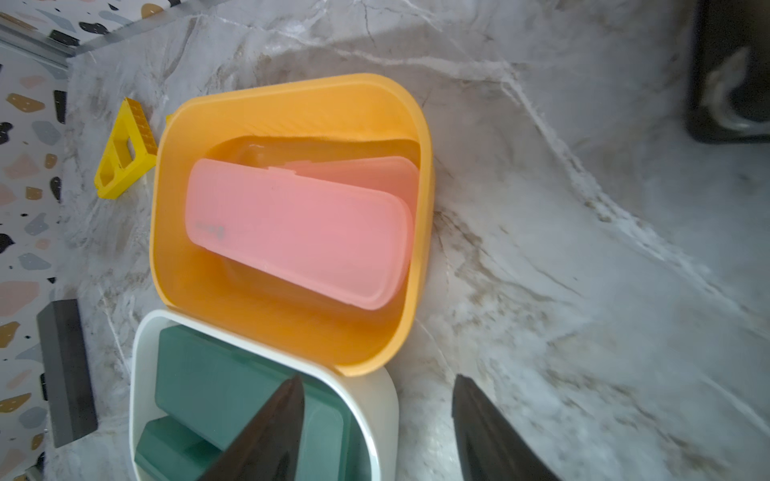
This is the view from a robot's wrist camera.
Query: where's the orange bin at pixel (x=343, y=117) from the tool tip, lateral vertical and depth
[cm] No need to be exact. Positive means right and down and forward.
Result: (-3, -7, 14)
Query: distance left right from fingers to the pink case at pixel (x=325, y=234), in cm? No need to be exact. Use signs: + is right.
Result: -4
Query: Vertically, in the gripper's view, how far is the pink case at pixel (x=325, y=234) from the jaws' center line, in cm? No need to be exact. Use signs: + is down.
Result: -1
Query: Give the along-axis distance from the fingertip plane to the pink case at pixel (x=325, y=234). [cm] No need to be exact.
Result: 10
